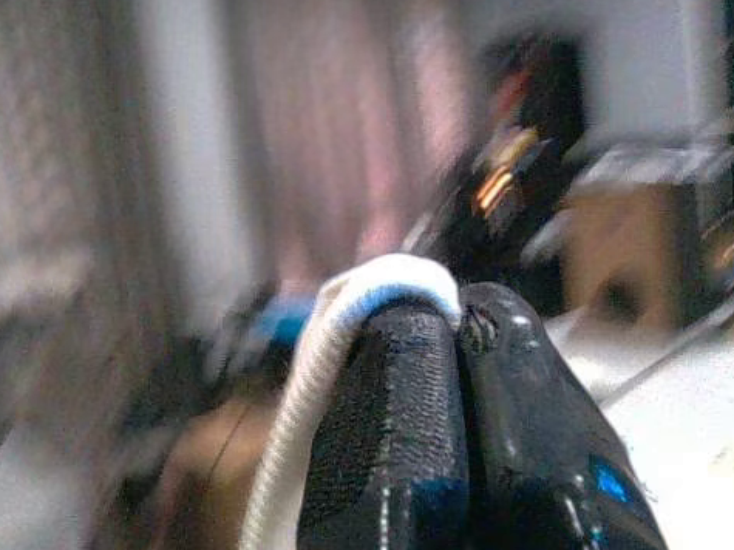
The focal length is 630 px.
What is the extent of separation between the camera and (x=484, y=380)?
7.0 centimetres

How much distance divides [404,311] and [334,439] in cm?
2.1

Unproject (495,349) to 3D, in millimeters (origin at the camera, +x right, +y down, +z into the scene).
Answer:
(15, 9, 75)

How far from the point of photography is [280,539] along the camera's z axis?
85 millimetres

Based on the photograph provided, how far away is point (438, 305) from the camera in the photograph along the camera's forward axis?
8.3 cm

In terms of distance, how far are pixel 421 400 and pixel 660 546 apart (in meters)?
0.026

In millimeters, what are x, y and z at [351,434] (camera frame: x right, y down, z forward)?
(-1, 16, 63)

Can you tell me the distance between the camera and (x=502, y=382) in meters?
0.069

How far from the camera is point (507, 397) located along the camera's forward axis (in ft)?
0.219

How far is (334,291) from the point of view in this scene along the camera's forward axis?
87 mm

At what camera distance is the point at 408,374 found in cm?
6.8

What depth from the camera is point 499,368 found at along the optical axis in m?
0.071

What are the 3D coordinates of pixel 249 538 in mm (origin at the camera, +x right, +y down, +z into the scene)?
(-16, 36, 88)

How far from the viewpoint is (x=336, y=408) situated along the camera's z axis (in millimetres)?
69
